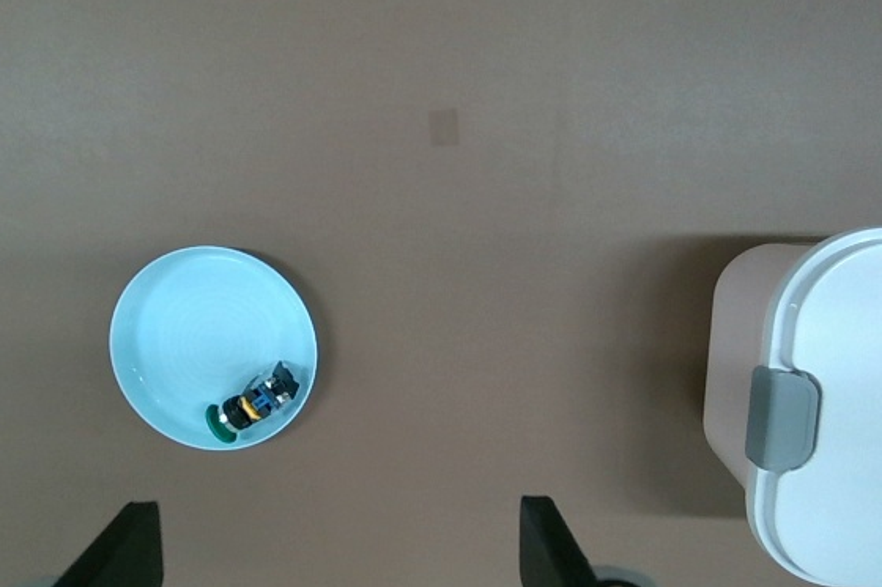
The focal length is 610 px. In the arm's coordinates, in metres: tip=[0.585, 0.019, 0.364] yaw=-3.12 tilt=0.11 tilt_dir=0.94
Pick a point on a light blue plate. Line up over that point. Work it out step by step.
Light blue plate: at (208, 317)
Spot straight below the gripper: (399, 277)
Error right in the picture ≈ -0.170 m
Error up in the picture ≈ -0.034 m
Picture right, in the arm's axes = (cos(yaw), sin(yaw)) = (cos(-3.12), sin(-3.12)) = (-1.000, -0.022)
Picture up, in the arm's axes = (-sin(yaw), cos(yaw)) = (0.022, -1.000)
Move = error right * picture right + error up * picture up = -0.170 * (-1.000, -0.022) + (-0.034) * (0.022, -1.000) = (0.169, 0.038) m
Goal = tip + move = (0.585, 0.019) + (0.169, 0.038) = (0.754, 0.057) m
Distance to move = sqrt(0.169^2 + 0.038^2) = 0.173 m
Lined up before moving (within 0.02 m)? 0.173 >= 0.02, so no
